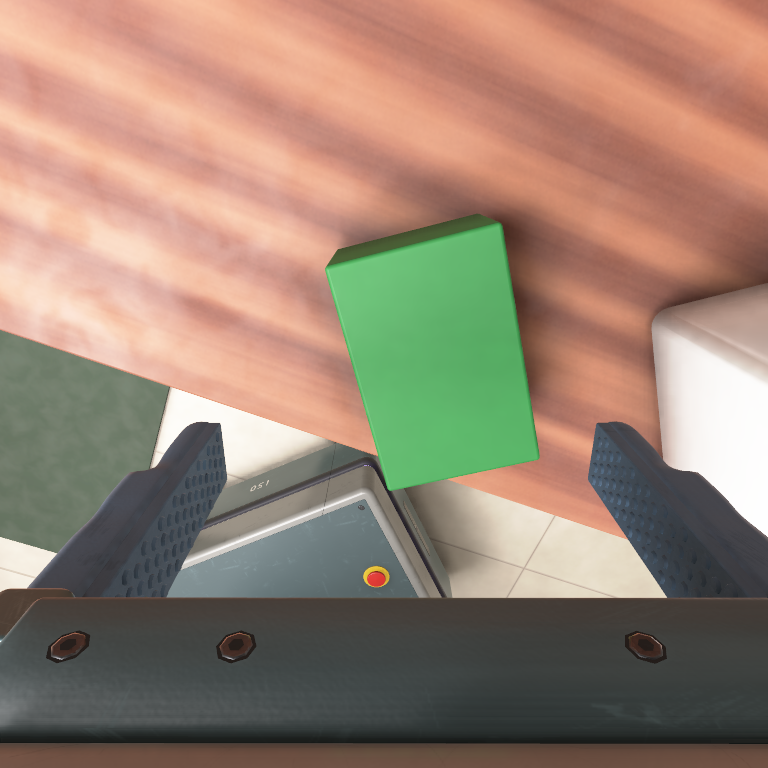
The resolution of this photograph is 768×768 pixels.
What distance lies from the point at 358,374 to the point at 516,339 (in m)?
0.08

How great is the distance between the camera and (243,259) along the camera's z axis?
11.57 inches

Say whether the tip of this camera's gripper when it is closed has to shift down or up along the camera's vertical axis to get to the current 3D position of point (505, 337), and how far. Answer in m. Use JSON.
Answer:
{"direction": "up", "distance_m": 0.042}

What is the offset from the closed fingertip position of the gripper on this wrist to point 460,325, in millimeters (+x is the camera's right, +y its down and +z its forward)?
(28, -47, 83)

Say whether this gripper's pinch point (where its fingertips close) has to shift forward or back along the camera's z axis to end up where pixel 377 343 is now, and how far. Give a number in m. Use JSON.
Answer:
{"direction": "forward", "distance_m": 0.086}

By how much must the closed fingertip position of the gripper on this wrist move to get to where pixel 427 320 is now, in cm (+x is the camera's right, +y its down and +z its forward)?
(1.3, -5.0, 8.2)

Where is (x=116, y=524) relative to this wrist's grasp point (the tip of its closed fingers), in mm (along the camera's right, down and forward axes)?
(-62, 8, -52)

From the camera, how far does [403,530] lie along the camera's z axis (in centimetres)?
100.9

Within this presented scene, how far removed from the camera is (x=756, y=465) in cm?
23.0

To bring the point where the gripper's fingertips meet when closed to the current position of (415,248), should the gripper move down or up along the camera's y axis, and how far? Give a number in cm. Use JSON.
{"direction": "up", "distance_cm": 8.0}

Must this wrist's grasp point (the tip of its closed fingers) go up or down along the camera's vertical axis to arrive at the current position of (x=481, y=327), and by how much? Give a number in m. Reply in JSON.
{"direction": "up", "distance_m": 0.046}

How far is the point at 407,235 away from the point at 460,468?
0.397ft

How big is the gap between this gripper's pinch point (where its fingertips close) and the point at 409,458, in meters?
0.11

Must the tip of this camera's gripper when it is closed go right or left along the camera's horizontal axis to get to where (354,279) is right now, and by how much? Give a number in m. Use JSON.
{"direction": "left", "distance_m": 0.020}

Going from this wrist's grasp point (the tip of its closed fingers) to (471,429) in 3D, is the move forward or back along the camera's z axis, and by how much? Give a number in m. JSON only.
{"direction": "forward", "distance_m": 0.102}

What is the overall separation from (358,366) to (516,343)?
7.5 centimetres

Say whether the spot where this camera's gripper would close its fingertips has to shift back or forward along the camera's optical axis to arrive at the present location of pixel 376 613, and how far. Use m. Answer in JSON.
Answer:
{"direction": "back", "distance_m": 0.091}

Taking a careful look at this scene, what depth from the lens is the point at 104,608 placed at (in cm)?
7.2

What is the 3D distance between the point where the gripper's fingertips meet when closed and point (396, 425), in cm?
10.2

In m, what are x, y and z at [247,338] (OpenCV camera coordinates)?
(-0.079, -0.026, 0.310)
